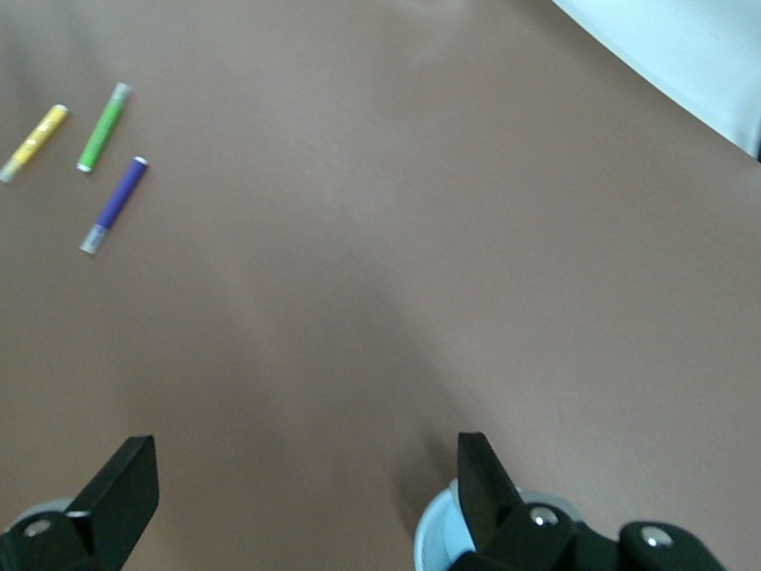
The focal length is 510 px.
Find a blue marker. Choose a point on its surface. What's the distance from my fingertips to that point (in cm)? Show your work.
Where the fingertips would meet: at (307, 442), depth ≈ 16.4 cm
Blue marker: at (136, 168), depth ≈ 62.6 cm
Forward = object depth - fingertip depth = 62.6 - 16.4 = 46.2 cm
Right of the fingertips ≈ -24.0 cm
Down from the fingertips ≈ -16.7 cm
Total distance = √(forward² + right² + down²) = √(46.2² + (-24.0)² + (-16.7)²) = 54.7 cm
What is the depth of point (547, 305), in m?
0.441
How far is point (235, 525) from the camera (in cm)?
45.2
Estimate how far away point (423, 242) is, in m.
0.494
